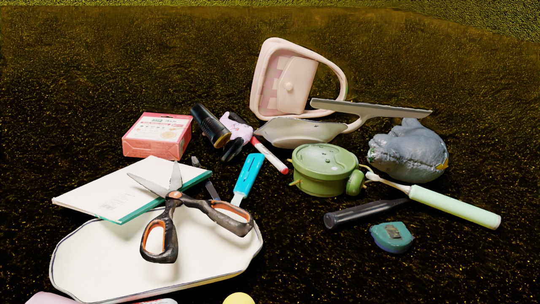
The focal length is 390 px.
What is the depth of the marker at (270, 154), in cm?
79.3
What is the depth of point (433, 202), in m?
0.641
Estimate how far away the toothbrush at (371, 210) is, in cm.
64.9
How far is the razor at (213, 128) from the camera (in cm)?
80.4
